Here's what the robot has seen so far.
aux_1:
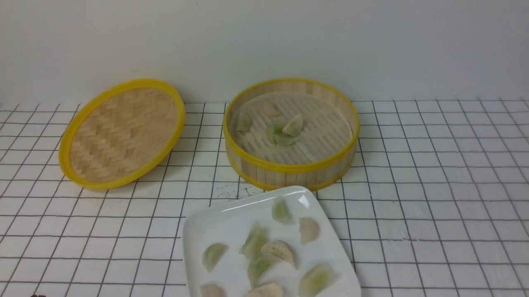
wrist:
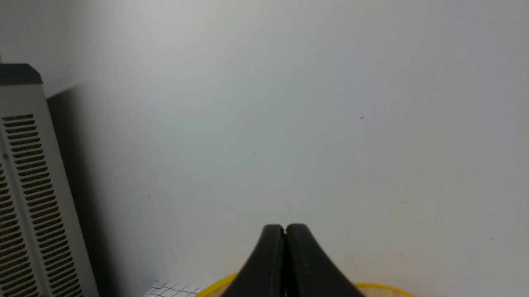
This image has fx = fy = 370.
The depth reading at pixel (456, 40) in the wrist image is 29.4 cm.
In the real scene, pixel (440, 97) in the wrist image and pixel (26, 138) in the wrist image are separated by 46.9 cm, point to point.
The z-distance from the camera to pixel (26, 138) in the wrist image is 46.5 cm.
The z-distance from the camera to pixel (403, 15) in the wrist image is 30.6 cm.
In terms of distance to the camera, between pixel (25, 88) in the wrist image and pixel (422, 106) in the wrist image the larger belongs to pixel (25, 88) in the wrist image.
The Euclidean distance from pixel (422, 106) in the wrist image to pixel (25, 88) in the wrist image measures 46.3 cm.
